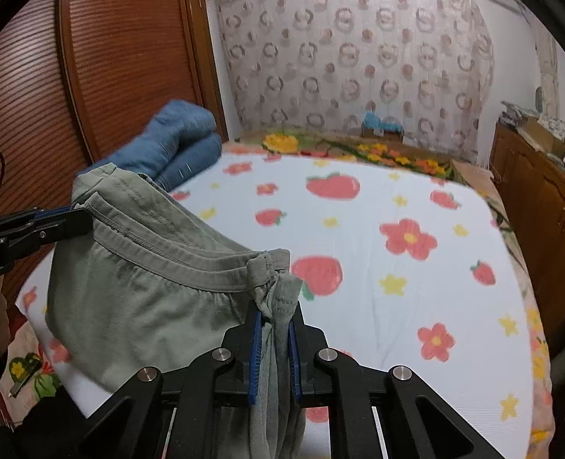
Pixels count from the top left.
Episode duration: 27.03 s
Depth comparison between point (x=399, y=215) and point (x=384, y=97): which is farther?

point (x=384, y=97)

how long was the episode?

The episode lasted 27.03 s.

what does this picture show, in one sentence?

A gripper holds up a grey-green garment above a table with a printed cover, in a room with a curtain and wooden furniture.

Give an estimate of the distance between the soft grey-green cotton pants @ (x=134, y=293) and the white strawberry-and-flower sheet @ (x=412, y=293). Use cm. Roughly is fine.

22

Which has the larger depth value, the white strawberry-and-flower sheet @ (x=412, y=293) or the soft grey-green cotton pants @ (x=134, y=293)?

white strawberry-and-flower sheet

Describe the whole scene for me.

A black gripper is holding a grey-green piece of fabric over a table with a white printed cover. A folded blue cloth sits at the left edge of the table, and a pale patterned curtain hangs at the back. There is brown slatted wood on the left and a wooden cabinet on the right.

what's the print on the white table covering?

strawberries and flowers

